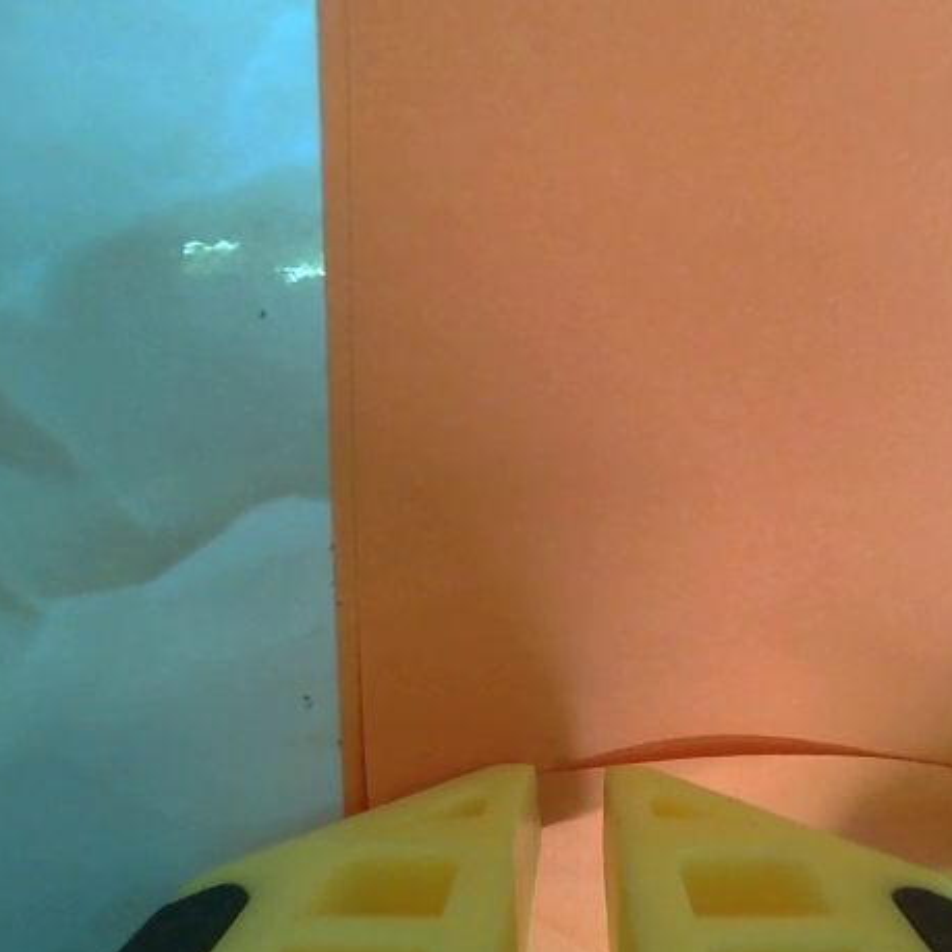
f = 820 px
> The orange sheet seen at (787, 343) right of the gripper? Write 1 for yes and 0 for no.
1
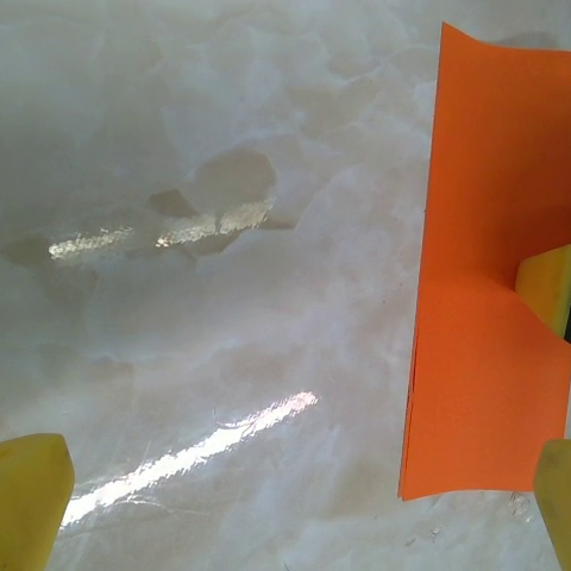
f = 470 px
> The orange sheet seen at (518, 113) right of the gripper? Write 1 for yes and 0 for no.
1
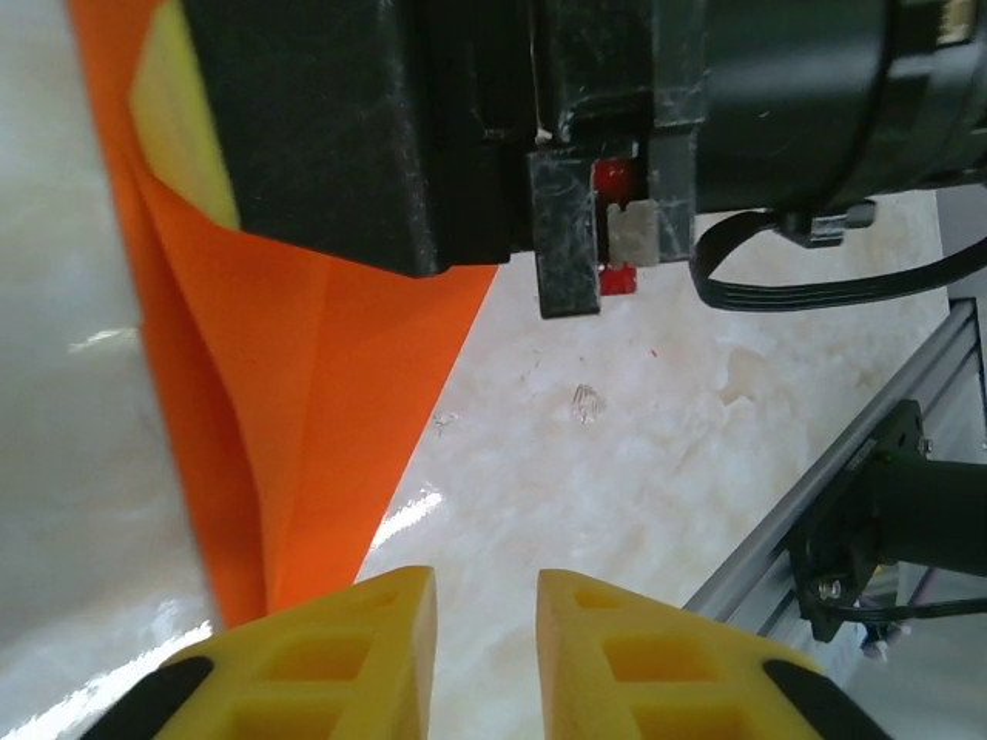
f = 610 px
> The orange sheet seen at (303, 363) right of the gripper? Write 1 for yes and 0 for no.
0
